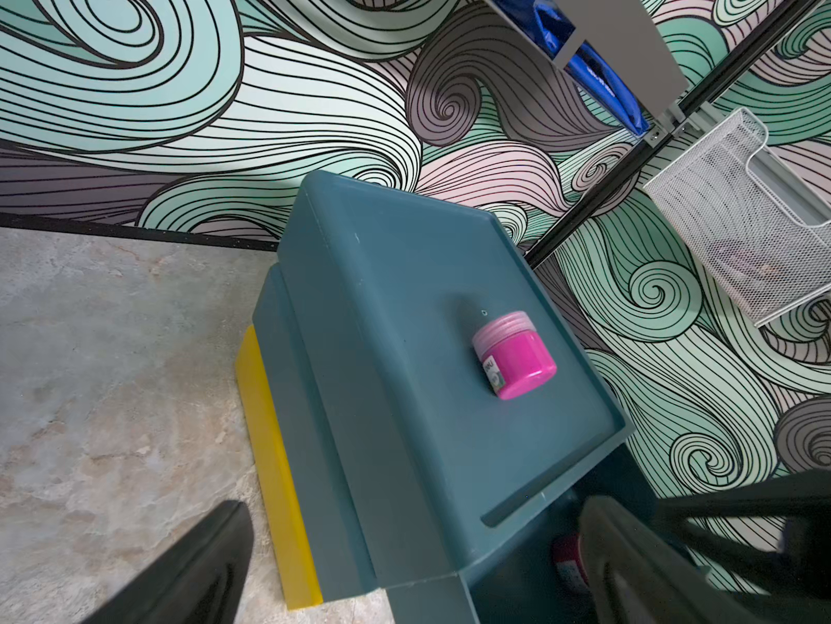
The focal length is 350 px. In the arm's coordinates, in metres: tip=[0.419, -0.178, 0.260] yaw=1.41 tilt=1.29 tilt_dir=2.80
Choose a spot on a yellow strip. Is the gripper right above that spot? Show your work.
Yellow strip: pixel (303, 592)
Where the gripper would land: (239, 615)
Offset right in the image ≈ 0.033 m
Offset up in the image ≈ 0.010 m
Image right, in the arm's axes = (cos(yaw), sin(yaw)) = (cos(1.41), sin(1.41)) = (0.160, 0.987)
Image up, in the arm's axes = (-sin(yaw), cos(yaw)) = (-0.987, 0.160)
Move = offset right × image right + offset up × image up = 0.033 × (0.160, 0.987) + 0.010 × (-0.987, 0.160) = (-0.005, 0.034) m
Target = tip + move = (0.419, -0.178) + (-0.005, 0.034) = (0.414, -0.144) m
Length of the move = √((-0.005)² + 0.034²) = 0.034 m
Lined up (within 0.02 m)? 0.034 ≥ 0.02, so no
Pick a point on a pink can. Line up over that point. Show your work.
Pink can: pixel (510, 349)
Where the gripper would land: (239, 615)
Offset right in the image ≈ 0.068 m
Offset up in the image ≈ 0.090 m
Image right, in the arm's axes = (cos(yaw), sin(yaw)) = (cos(1.41), sin(1.41)) = (0.160, 0.987)
Image up, in the arm's axes = (-sin(yaw), cos(yaw)) = (-0.987, 0.160)
Move = offset right × image right + offset up × image up = 0.068 × (0.160, 0.987) + 0.090 × (-0.987, 0.160) = (-0.078, 0.082) m
Target = tip + move = (0.419, -0.178) + (-0.078, 0.082) = (0.341, -0.096) m
Length of the move = √((-0.078)² + 0.082²) = 0.113 m
Lined up already (within 0.02 m)? 0.113 ≥ 0.02, so no
